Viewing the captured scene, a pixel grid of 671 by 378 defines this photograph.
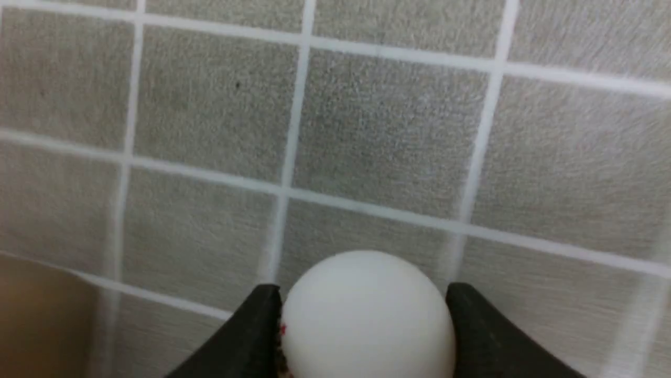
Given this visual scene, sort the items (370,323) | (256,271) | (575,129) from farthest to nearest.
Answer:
1. (256,271)
2. (575,129)
3. (370,323)

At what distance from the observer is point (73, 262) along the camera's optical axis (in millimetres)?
151

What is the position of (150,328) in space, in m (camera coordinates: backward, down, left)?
(-0.148, 0.041, 0.060)

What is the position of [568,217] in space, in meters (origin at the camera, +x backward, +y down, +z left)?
(-0.117, 0.005, -0.054)

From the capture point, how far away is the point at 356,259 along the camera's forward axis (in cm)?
10.4

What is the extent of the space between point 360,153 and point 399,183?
13 mm

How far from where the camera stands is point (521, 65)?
0.113 m

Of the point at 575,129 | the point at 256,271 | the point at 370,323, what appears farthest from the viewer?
the point at 256,271

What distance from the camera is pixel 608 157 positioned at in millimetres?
113

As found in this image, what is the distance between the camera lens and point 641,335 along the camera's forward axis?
0.387 feet

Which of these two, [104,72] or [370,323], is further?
[104,72]

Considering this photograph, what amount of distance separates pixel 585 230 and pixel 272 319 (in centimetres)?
7.8

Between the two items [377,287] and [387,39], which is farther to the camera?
[387,39]

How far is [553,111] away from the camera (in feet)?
0.373

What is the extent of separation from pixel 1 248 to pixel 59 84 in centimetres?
5.9

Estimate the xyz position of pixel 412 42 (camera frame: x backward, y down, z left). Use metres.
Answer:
(-0.118, -0.038, -0.017)

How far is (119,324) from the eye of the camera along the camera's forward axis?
0.493ft

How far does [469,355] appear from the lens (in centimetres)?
9.9

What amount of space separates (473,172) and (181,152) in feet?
0.267

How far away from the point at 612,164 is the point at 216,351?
9.7 centimetres

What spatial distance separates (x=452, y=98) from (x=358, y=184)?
32 mm

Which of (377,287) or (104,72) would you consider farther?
(104,72)

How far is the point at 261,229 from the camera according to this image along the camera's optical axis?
0.135 meters
